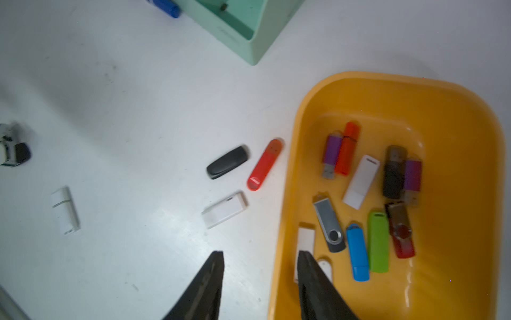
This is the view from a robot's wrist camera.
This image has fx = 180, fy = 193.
The direct distance between the red drive at (264, 166) and the white drive at (224, 210) works out to 6.6 cm.
The real-world length of the white drive at (224, 210) comes to approximately 5.4 cm.
The range from the camera to the black drive at (227, 162) is 21.4 cm.
The true width of the white drive at (224, 210) is 2.2 cm.
The distance from the camera to the white drive at (224, 210) is 20.8 cm.
